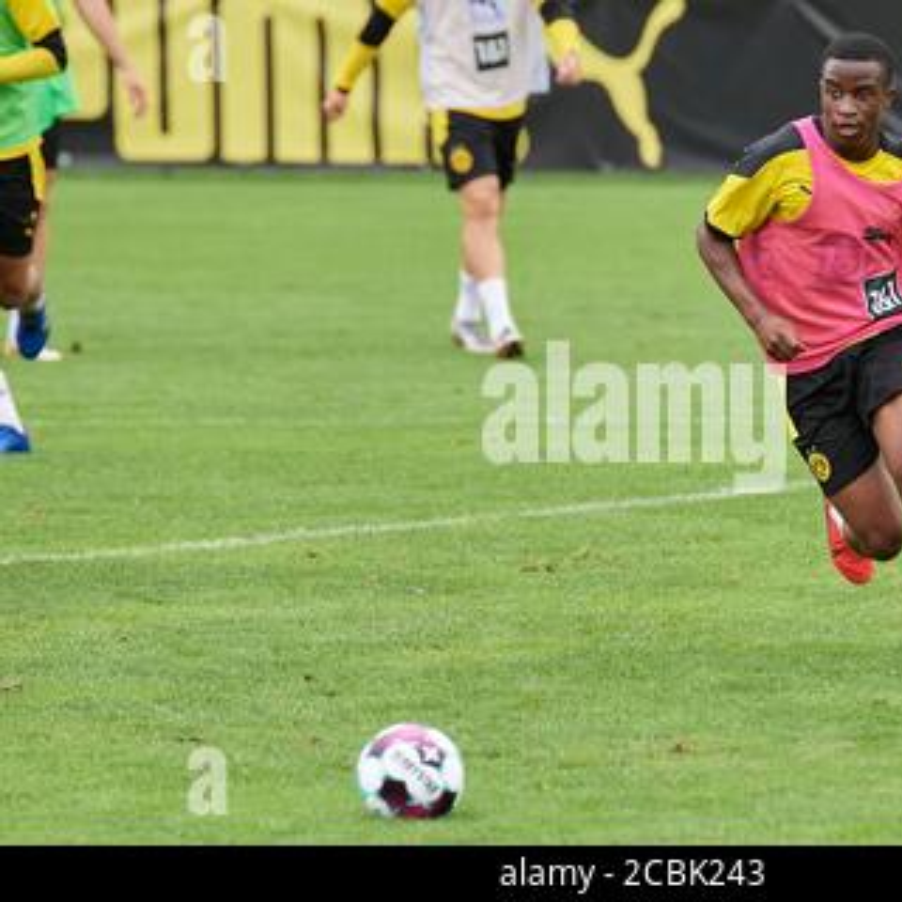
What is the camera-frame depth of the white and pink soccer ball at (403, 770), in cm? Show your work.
Edges: (356, 770), (465, 771)
Actual size across the line of sight ≈ 23.9 cm
Apparent size = √((465 - 356)² + (771 - 770)²) = 109 px
Focal length ≈ 3490 px
Distance = focal length × actual size / apparent size = 3490 × 23.9 / 109 = 765.2 cm
